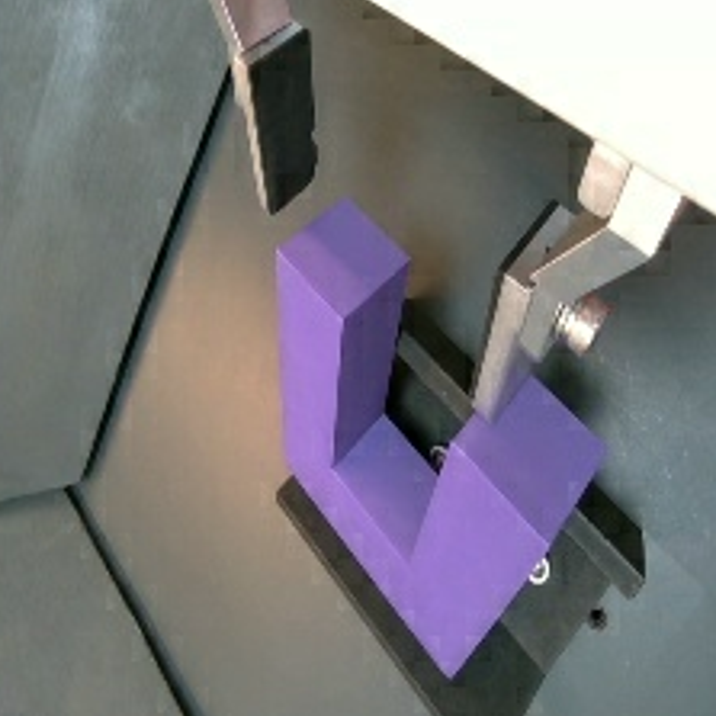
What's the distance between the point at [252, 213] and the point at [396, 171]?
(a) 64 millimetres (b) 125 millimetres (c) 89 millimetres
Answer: c
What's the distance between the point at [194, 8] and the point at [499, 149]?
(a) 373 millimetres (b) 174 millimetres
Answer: b
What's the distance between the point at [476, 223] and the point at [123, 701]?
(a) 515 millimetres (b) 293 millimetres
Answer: b
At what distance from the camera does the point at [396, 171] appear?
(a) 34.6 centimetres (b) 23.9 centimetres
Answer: b
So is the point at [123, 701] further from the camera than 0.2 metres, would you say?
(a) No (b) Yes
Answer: b
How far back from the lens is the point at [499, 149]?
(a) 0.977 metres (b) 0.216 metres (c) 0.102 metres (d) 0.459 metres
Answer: b
